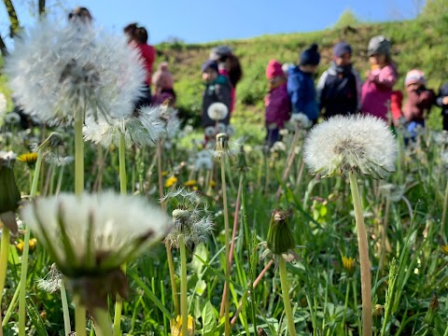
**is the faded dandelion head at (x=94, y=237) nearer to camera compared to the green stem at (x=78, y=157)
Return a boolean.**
true

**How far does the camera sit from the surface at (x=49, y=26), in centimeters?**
about 26.1 centimeters

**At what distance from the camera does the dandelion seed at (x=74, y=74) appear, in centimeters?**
about 25.4 centimeters

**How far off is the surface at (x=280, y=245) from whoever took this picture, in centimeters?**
about 28.6 centimeters

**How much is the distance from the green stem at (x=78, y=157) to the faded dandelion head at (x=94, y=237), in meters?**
about 0.043 meters

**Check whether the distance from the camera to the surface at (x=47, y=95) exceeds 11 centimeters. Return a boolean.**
true

